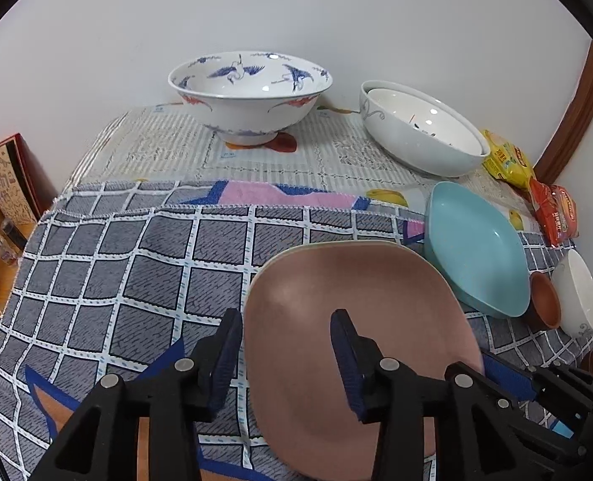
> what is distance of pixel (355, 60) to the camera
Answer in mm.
316 mm
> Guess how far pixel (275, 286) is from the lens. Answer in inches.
5.9 in
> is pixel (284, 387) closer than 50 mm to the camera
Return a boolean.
false
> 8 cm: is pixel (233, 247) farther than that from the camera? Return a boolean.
true
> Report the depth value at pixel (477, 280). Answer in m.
0.208 m
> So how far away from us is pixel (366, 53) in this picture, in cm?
30.7 cm
